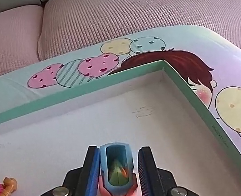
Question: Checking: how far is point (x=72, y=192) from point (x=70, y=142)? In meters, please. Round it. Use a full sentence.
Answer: Point (x=72, y=192) and point (x=70, y=142) are 0.14 meters apart.

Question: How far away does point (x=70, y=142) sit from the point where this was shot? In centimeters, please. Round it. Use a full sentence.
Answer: In this image, the depth of point (x=70, y=142) is roughly 21 centimeters.

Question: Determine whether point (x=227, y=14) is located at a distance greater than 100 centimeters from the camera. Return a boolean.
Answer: false

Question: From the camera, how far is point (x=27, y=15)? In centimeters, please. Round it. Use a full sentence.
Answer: Point (x=27, y=15) has a depth from the camera of 64 centimeters.

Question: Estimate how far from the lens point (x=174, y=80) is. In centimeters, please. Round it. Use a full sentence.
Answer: Point (x=174, y=80) appears at a camera distance of 23 centimeters.

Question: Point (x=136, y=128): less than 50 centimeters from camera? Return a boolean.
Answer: true

